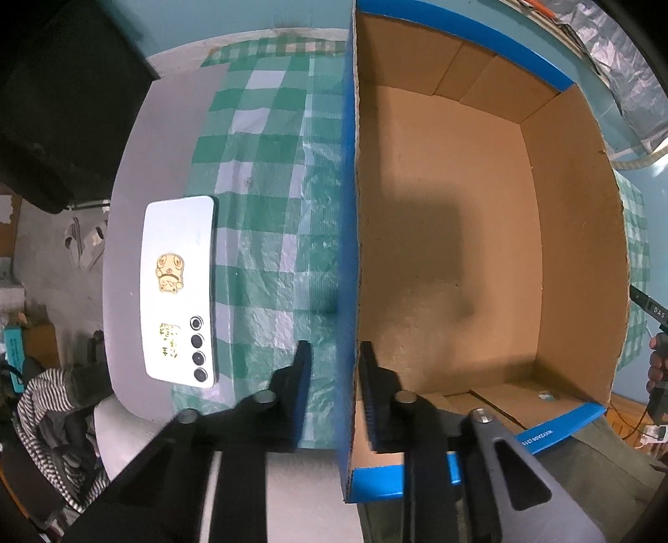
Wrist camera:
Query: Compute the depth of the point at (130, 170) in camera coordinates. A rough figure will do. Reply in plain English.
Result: It's 0.18m away.
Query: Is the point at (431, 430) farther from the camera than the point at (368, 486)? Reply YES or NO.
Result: NO
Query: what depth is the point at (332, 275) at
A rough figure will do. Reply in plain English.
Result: It's about 0.19m away.
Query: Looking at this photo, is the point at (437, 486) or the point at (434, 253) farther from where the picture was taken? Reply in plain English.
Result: The more distant is the point at (434, 253).
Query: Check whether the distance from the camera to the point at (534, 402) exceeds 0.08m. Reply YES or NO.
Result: YES
